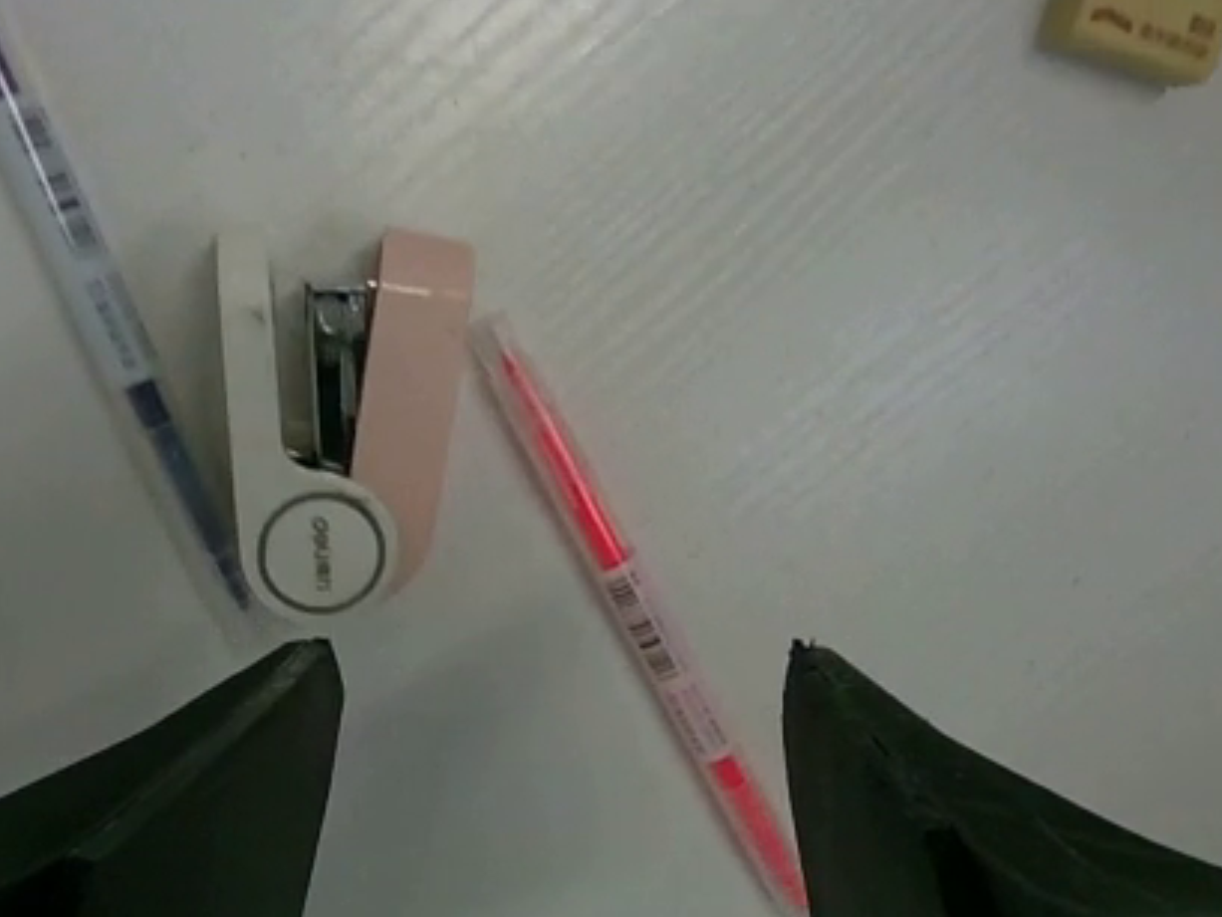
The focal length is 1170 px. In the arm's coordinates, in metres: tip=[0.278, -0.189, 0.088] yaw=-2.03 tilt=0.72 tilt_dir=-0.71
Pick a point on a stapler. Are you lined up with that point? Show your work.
Stapler: pixel (339, 419)
Spot straight below the gripper: (479, 548)
Error right in the image ≈ -0.025 m
Error up in the image ≈ 0.026 m
Image right, in the arm's axes = (cos(yaw), sin(yaw)) = (cos(-2.03), sin(-2.03)) = (-0.443, -0.896)
Image up, in the arm's axes = (-sin(yaw), cos(yaw)) = (0.896, -0.443)
Move = error right × image right + error up × image up = -0.025 × (-0.443, -0.896) + 0.026 × (0.896, -0.443) = (0.034, 0.011) m
New position = tip + move = (0.278, -0.189) + (0.034, 0.011) = (0.312, -0.178) m
Length of the move = √(0.034² + 0.011²) = 0.036 m
Lined up (within 0.02 m)? 0.036 ≥ 0.02, so no
